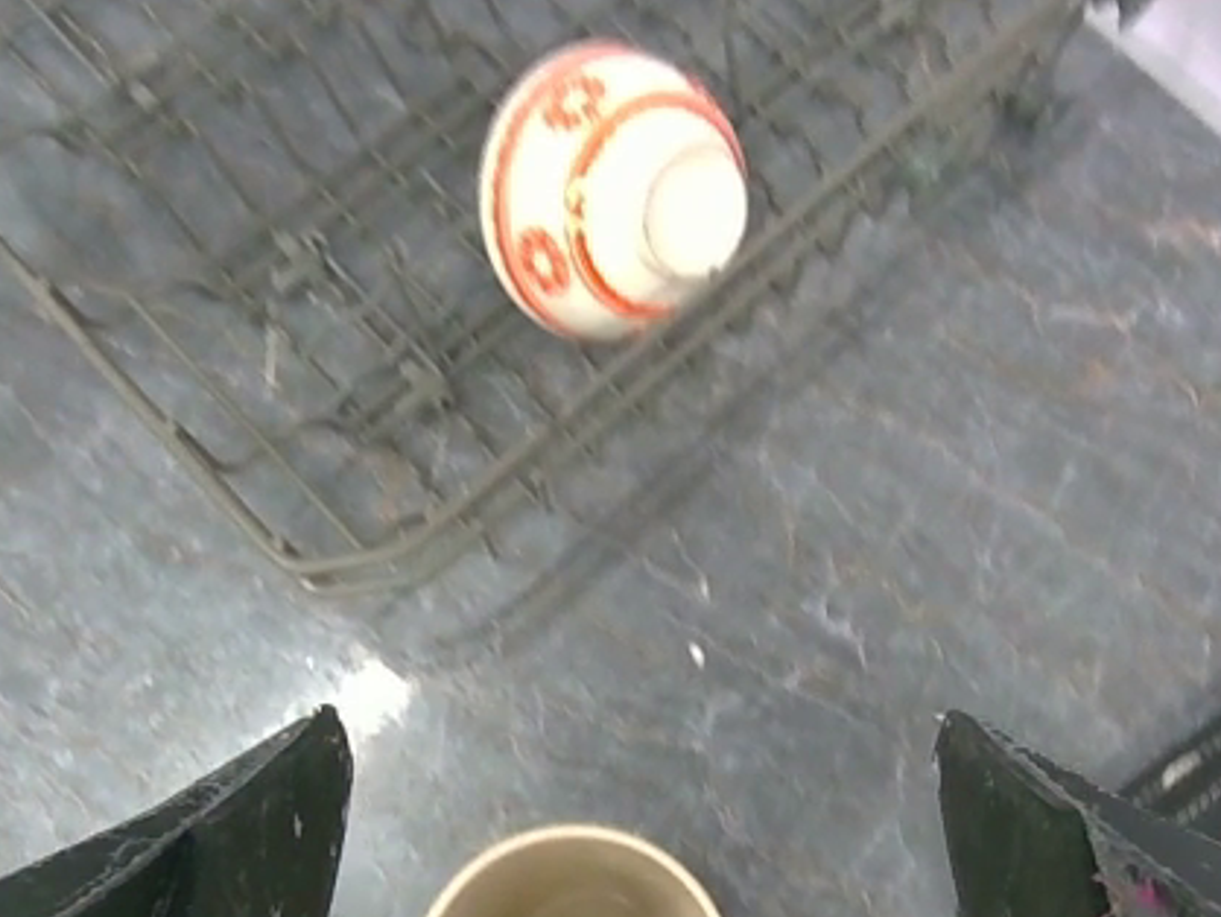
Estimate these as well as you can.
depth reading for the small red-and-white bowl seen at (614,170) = 40.1 cm
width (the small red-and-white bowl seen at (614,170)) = 10.4 cm
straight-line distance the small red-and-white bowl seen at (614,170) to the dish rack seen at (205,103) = 23.6 cm
